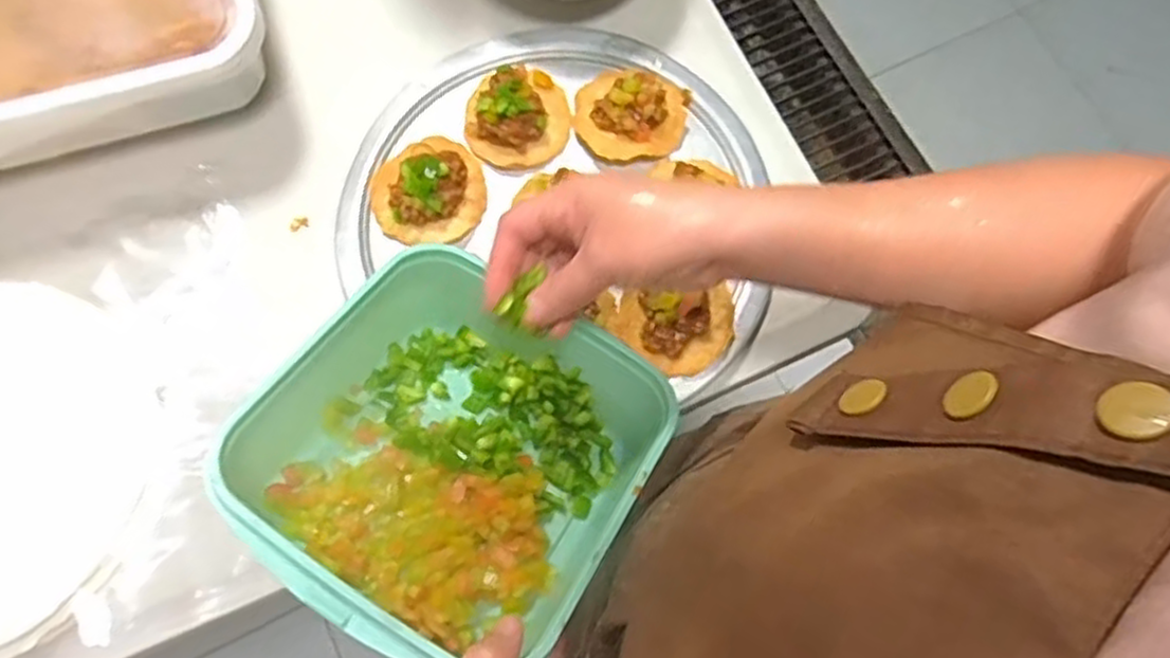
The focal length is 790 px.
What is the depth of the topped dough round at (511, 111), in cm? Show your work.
Endpoints: (465, 117), (571, 117)
Physical size ≈ 7.8 cm
Size in the image = 571 - 465 = 106 px
Depth = focal length * physical size / size in the image = 790 * 7.8 / 106 = 58.1 cm
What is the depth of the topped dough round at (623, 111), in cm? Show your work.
Endpoints: (572, 117), (687, 117)
Physical size ≈ 8.5 cm
Size in the image = 687 - 572 = 115 px
Depth = focal length * physical size / size in the image = 790 * 8.5 / 115 = 58.4 cm
